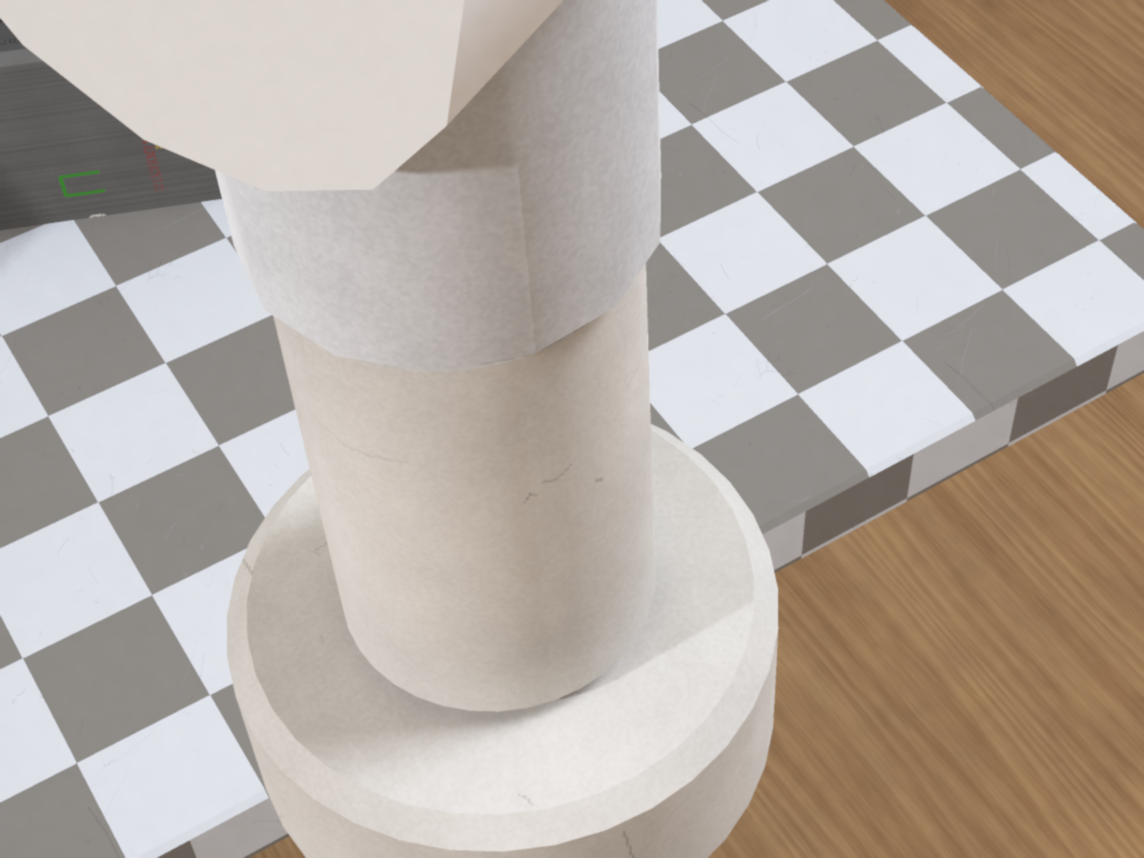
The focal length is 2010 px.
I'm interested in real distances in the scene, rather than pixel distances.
range point (106,212) to point (173,632): 18.4 centimetres
range point (1124,516) to point (53,178): 125.8 centimetres
range point (24,269) to point (781,676): 106.5 centimetres
depth to point (173,632): 60.3 centimetres
farthest of point (106,212) and point (1124,516): point (1124,516)
point (781,676) depth from viewpoint: 166.7 centimetres
